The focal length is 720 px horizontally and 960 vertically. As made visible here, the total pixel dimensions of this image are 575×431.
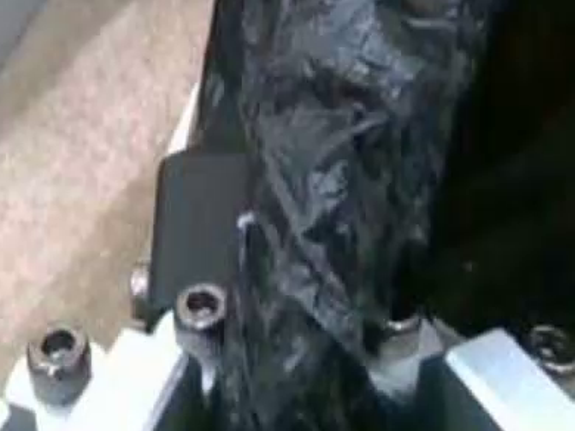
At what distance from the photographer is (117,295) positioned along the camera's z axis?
0.468 metres

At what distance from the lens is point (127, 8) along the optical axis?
0.639 m

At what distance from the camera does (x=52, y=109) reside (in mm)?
559

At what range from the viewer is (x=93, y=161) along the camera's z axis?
53.1cm

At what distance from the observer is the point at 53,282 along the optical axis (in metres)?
0.469

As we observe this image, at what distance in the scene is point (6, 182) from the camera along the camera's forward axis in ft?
1.685

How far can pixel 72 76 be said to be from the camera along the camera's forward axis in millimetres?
583

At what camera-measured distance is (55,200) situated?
508mm
